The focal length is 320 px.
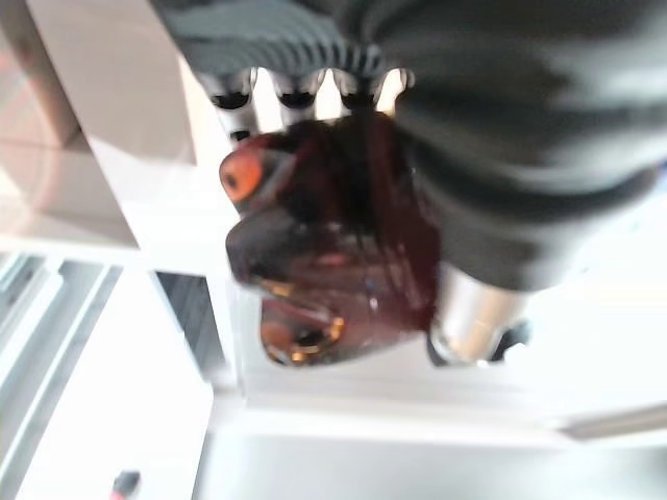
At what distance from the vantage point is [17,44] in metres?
0.130

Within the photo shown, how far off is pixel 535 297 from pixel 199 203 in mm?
155

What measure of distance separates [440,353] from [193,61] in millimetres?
103

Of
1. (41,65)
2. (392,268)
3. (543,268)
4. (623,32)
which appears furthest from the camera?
(41,65)

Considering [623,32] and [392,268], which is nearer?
[623,32]

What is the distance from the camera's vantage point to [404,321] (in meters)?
0.090

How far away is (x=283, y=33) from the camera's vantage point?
0.067 metres

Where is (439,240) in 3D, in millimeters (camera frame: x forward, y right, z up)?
(83, 25, 7)

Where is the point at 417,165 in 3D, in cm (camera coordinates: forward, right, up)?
(6.5, 1.5, 2.0)

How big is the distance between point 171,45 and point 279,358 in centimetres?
11.1

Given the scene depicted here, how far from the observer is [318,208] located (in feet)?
0.297

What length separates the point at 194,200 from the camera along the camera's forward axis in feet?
0.546

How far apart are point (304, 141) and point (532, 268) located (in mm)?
67

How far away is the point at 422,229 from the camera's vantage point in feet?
0.290

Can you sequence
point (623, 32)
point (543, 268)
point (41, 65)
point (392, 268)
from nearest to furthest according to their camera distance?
1. point (623, 32)
2. point (543, 268)
3. point (392, 268)
4. point (41, 65)

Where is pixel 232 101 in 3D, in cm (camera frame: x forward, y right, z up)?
(10.8, -3.5, 5.5)

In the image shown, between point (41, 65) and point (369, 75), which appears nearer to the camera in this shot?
point (369, 75)

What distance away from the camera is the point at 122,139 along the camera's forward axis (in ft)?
0.463

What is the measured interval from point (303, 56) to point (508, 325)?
0.264 ft

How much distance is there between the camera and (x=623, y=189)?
0.173 feet

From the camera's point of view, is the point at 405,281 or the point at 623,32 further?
the point at 405,281

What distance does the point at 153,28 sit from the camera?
0.109 m

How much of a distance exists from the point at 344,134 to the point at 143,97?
0.090 meters
